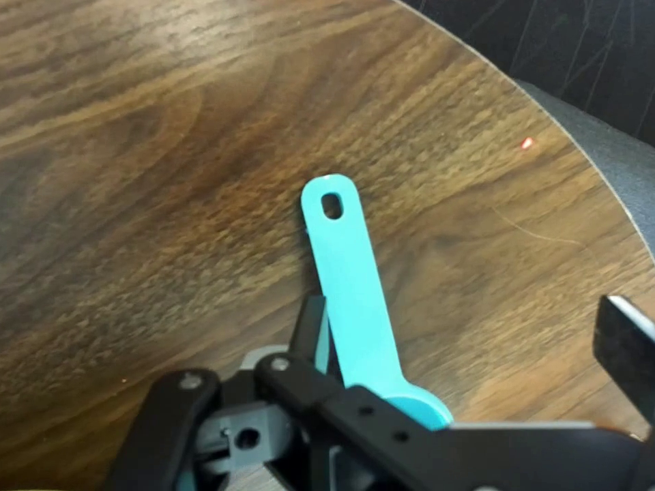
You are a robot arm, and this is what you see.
Relative to the camera, the point at (610, 48) sits at a depth of 1.40 m.
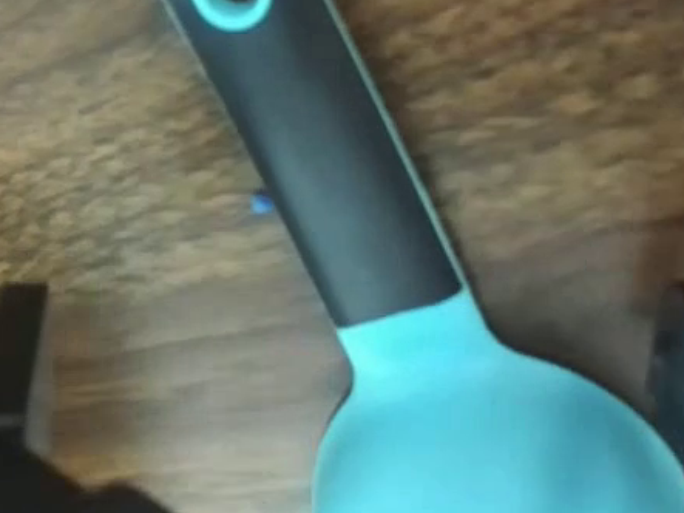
Relative to the camera, the point at (267, 360) sits at a depth of 0.20 m.
